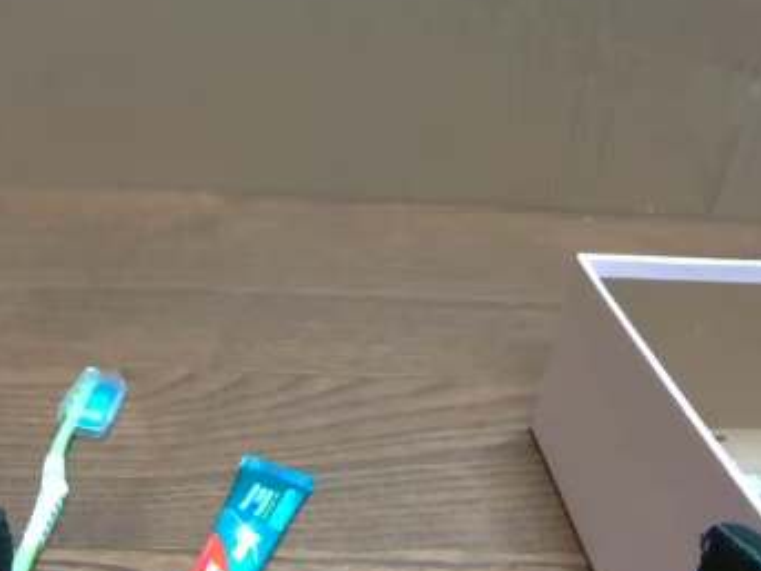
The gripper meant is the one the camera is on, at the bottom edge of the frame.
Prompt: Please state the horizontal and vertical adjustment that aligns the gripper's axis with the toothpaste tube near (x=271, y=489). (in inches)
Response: left by 1in; down by 6in

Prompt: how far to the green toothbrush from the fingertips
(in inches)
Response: approx. 11in

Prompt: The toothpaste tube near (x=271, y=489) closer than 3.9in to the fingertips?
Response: no

